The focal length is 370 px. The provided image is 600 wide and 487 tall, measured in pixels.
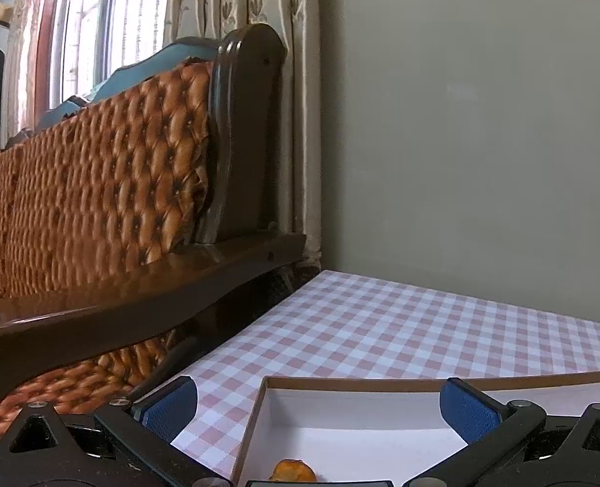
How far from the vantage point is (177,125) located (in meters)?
0.51

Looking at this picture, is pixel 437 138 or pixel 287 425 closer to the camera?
pixel 287 425

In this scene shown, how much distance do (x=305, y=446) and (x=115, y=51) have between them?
138.7cm

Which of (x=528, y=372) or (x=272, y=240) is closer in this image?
(x=528, y=372)

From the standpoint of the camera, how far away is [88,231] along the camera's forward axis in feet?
2.03

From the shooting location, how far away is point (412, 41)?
0.49 metres

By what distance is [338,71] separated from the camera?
22.19 inches

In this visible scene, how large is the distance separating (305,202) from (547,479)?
0.55 metres

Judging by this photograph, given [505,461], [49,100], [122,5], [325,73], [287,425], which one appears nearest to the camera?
[505,461]

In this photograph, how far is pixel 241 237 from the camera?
0.52 meters

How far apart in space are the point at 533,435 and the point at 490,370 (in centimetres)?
28.3

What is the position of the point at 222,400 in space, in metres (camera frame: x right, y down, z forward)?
(-0.067, 0.129, 0.285)

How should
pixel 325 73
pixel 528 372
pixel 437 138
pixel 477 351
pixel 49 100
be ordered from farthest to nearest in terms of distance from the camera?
pixel 49 100, pixel 325 73, pixel 437 138, pixel 477 351, pixel 528 372

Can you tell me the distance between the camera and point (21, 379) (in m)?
0.21

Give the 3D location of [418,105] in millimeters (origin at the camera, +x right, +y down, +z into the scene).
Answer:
(174, -212, 511)

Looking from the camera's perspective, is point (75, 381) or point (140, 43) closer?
point (75, 381)

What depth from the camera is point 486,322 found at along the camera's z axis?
409mm

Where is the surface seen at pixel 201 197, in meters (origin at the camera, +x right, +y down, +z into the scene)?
(-0.134, -0.064, 0.494)

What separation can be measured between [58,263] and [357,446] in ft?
2.45

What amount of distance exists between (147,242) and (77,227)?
0.26 metres

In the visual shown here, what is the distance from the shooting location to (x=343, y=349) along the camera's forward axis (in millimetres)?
363

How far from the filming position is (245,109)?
1.643ft

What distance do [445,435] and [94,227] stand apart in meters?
0.64
